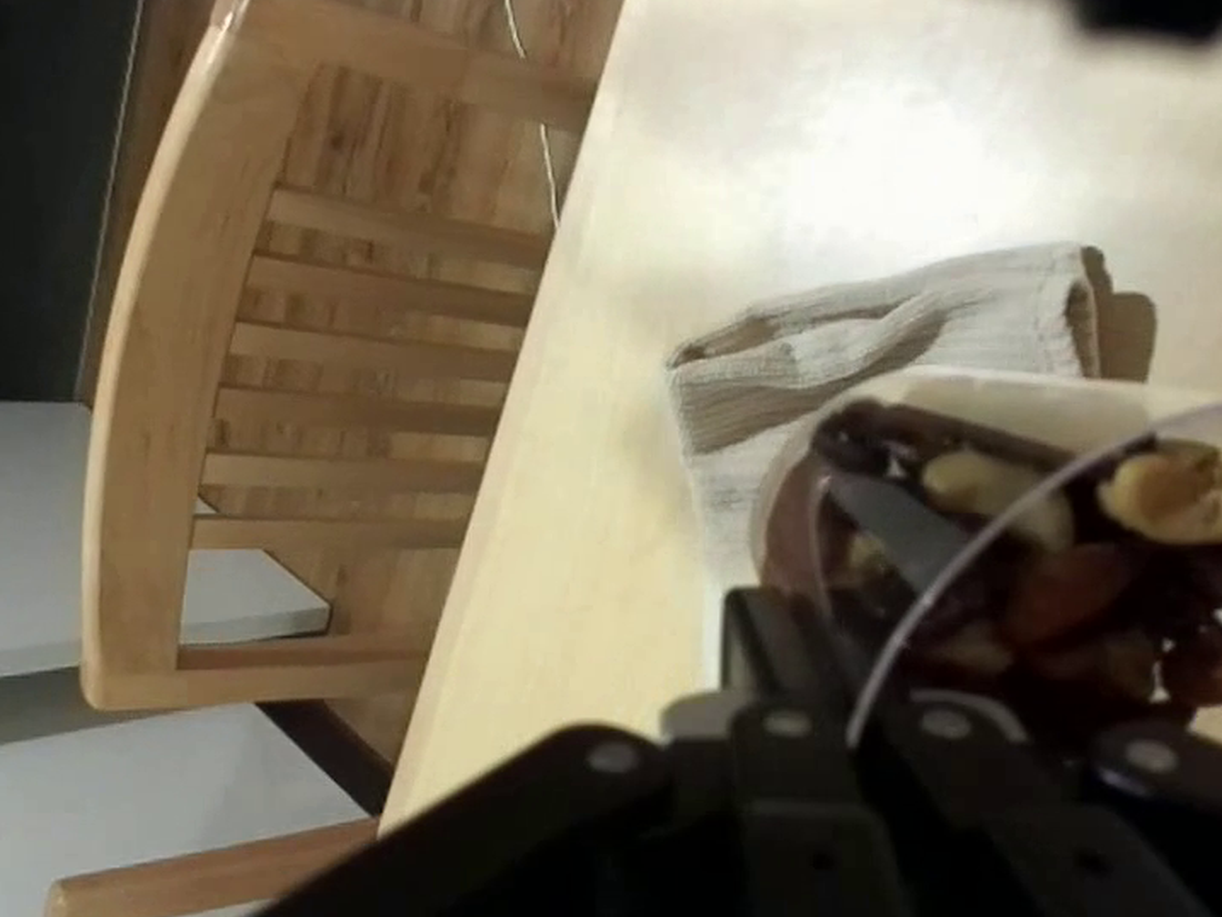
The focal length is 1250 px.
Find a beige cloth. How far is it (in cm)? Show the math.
Pixel: (989, 312)
Endpoints: (690, 477), (1079, 247)
Size in the image = sqrt((1079 - 690)^2 + (477 - 247)^2) = 452 px
True size: about 18.8 cm
Distance from the camera = focal length * true size / size in the image = 1250 * 18.8 / 452 = 52.0 cm
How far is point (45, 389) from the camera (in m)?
2.913
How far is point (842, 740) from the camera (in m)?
0.126
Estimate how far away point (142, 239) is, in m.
0.735
